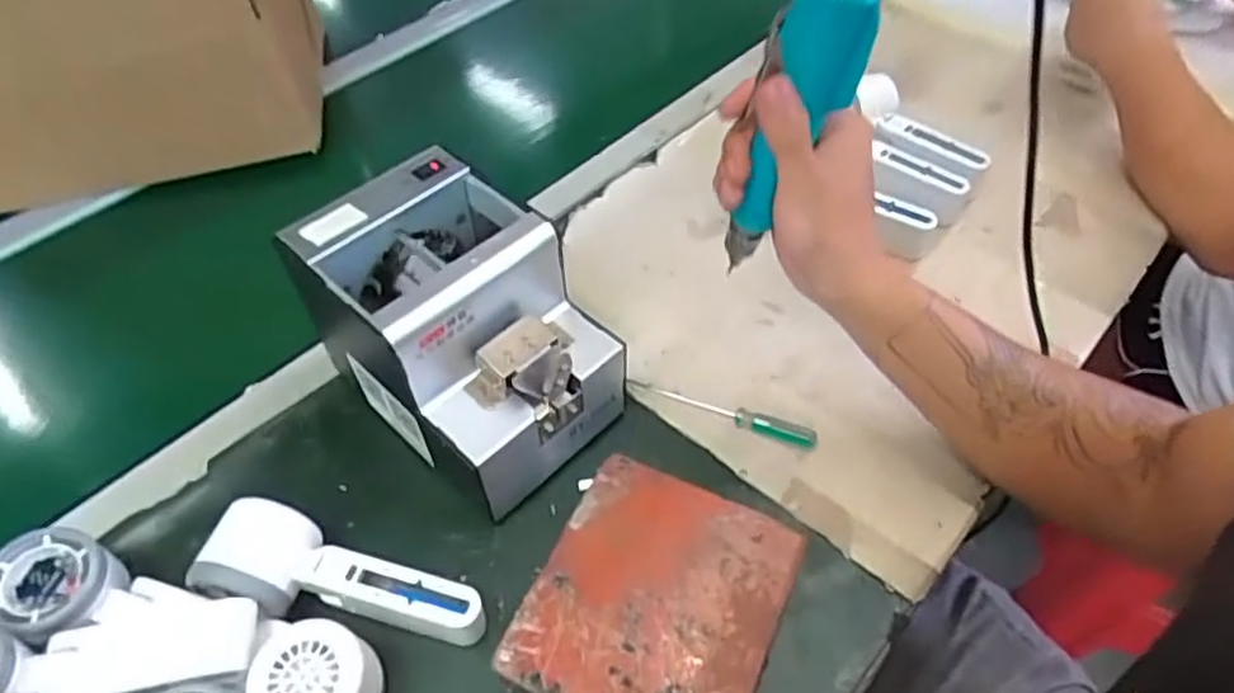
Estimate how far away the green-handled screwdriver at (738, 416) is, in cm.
52.7
